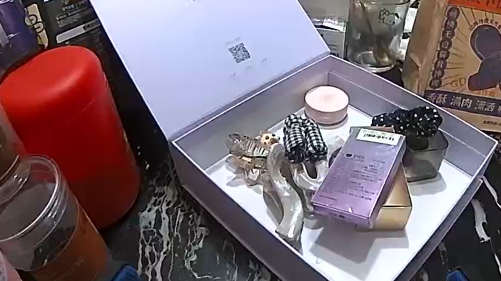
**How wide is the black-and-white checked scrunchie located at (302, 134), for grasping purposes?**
3.6cm

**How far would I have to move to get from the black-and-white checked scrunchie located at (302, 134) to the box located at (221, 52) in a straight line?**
12.0cm

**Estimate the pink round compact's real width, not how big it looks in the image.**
4.9cm

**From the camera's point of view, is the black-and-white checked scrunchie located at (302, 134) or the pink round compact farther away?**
the pink round compact

